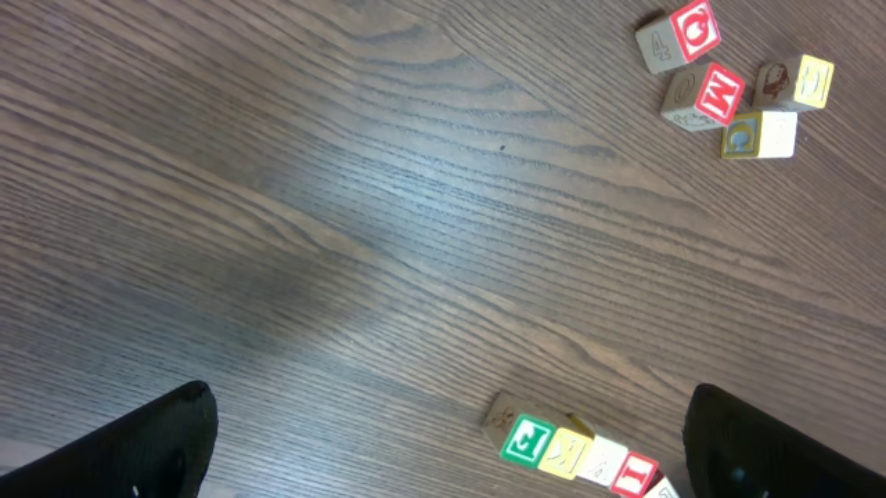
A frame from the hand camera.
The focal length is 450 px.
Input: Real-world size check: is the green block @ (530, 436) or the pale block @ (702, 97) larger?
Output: pale block
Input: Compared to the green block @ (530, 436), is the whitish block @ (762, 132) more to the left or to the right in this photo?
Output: right
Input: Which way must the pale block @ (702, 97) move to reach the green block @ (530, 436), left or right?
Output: left
